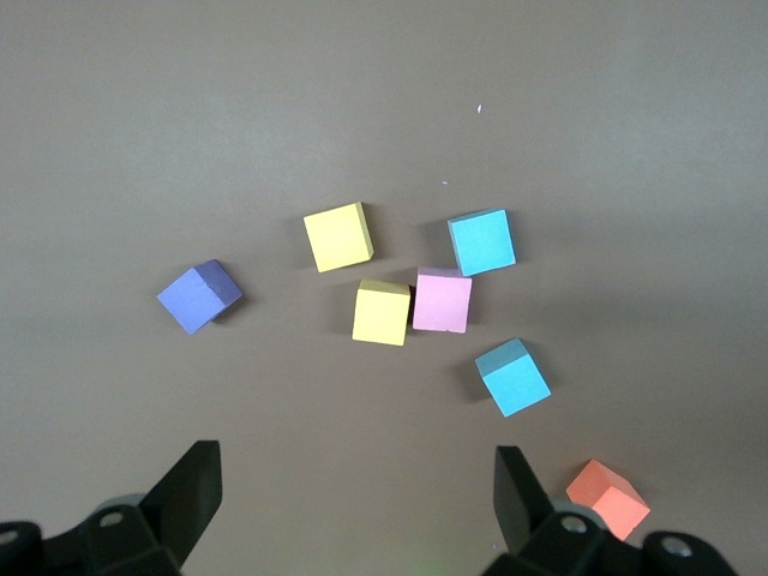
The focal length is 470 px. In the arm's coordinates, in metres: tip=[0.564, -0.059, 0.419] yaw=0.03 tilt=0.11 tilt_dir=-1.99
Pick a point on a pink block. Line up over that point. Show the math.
Pink block: at (441, 309)
Spot straight below the gripper: (394, 285)
Gap right in the image ≈ 0.053 m
Gap up in the image ≈ -0.024 m
Image right, in the arm's axes = (cos(yaw), sin(yaw)) = (cos(0.03), sin(0.03)) = (1.000, 0.030)
Image up, in the arm's axes = (-sin(yaw), cos(yaw)) = (-0.030, 1.000)
Move = gap right · image right + gap up · image up = 0.053 · (1.000, 0.030) + (-0.024) · (-0.030, 1.000) = (0.054, -0.022) m
New position = tip + move = (0.564, -0.059) + (0.054, -0.022) = (0.618, -0.081) m
Length of the move = √(0.054² + (-0.022)²) = 0.058 m
Lined up to begin with (within 0.02 m)? 0.058 ≥ 0.02, so no
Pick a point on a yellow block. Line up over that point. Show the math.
Yellow block: at (340, 239)
Spot straight below the gripper: (394, 285)
Gap right in the image ≈ -0.057 m
Gap up in the image ≈ 0.058 m
Image right, in the arm's axes = (cos(yaw), sin(yaw)) = (cos(0.03), sin(0.03)) = (1.000, 0.030)
Image up, in the arm's axes = (-sin(yaw), cos(yaw)) = (-0.030, 1.000)
Move = gap right · image right + gap up · image up = -0.057 · (1.000, 0.030) + 0.058 · (-0.030, 1.000) = (-0.059, 0.056) m
New position = tip + move = (0.564, -0.059) + (-0.059, 0.056) = (0.505, -0.003) m
Length of the move = √((-0.059)² + 0.056²) = 0.081 m
Lined up to begin with (within 0.02 m)? 0.081 ≥ 0.02, so no
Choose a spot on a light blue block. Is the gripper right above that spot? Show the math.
Light blue block: at (481, 237)
Spot straight below the gripper: (394, 285)
Gap right in the image ≈ 0.098 m
Gap up in the image ≈ 0.057 m
Image right, in the arm's axes = (cos(yaw), sin(yaw)) = (cos(0.03), sin(0.03)) = (1.000, 0.030)
Image up, in the arm's axes = (-sin(yaw), cos(yaw)) = (-0.030, 1.000)
Move = gap right · image right + gap up · image up = 0.098 · (1.000, 0.030) + 0.057 · (-0.030, 1.000) = (0.096, 0.060) m
New position = tip + move = (0.564, -0.059) + (0.096, 0.060) = (0.660, 0.001) m
Length of the move = √(0.096² + 0.060²) = 0.113 m
Lined up (within 0.02 m)? 0.113 ≥ 0.02, so no
